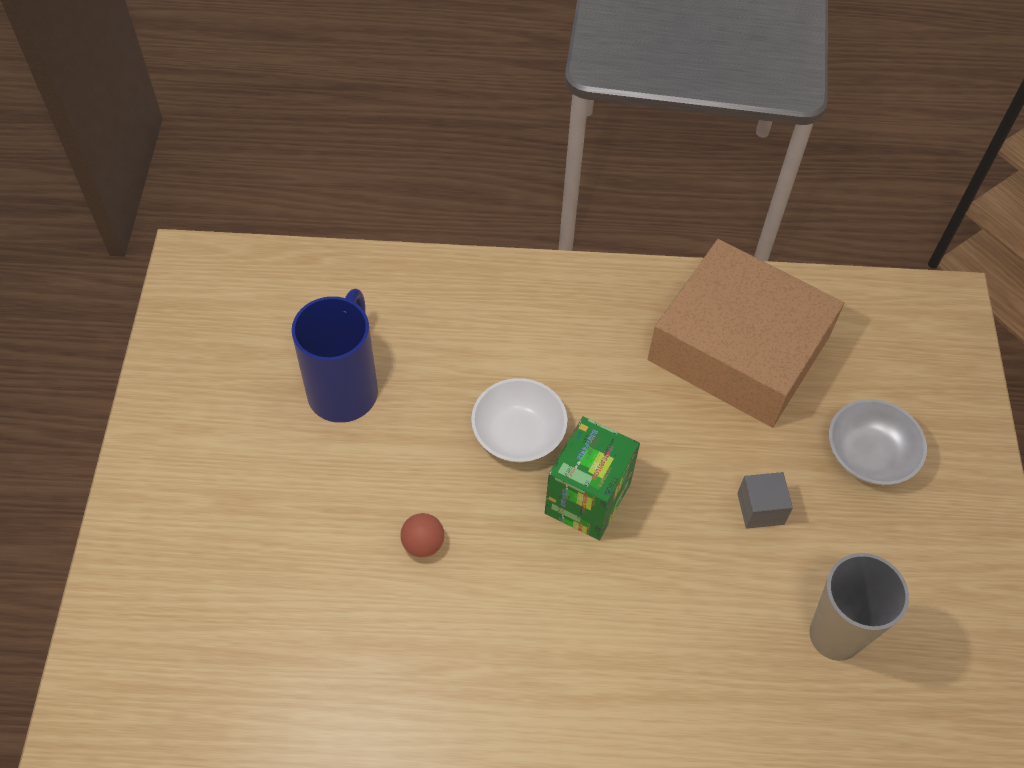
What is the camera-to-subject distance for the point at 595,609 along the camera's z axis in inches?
42.45

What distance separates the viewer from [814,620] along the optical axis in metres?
1.044

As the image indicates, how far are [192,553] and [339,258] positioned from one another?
1.163 feet

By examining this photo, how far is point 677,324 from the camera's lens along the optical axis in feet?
3.826

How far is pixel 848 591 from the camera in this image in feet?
3.431

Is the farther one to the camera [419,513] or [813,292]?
[813,292]

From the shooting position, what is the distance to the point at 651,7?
2.116m

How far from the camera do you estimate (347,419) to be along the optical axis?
1.169 metres

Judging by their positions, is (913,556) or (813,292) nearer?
(913,556)

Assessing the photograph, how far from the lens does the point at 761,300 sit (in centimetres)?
118.3

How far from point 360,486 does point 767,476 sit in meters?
0.378

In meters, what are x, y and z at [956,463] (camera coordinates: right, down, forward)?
(0.428, 0.077, 1.164)

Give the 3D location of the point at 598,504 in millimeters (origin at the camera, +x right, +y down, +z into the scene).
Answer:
(76, 105, 1055)

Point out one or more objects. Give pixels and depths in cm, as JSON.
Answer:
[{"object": "mug", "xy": [341, 376], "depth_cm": 110.2}]

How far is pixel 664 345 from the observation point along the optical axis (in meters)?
1.180

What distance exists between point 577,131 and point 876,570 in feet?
4.145

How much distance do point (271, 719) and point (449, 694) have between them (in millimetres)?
151

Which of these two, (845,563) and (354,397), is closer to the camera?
(845,563)
